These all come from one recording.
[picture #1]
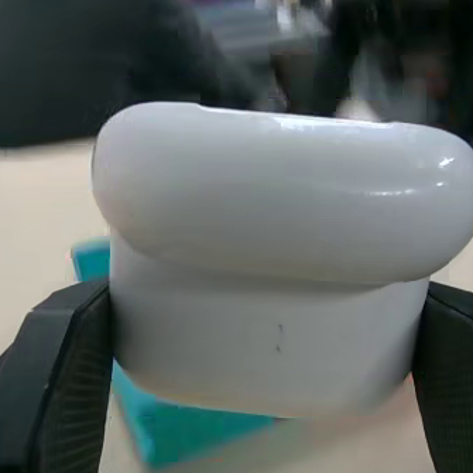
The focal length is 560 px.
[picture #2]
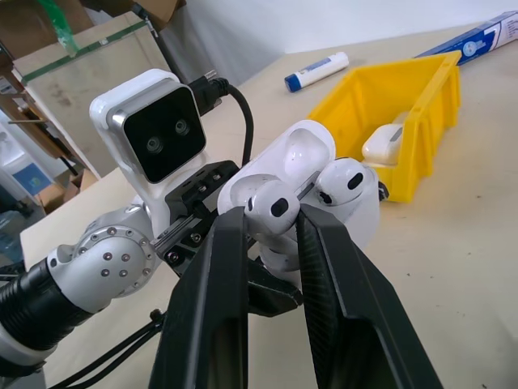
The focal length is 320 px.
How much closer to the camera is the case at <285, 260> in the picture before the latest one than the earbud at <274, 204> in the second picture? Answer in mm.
21 millimetres

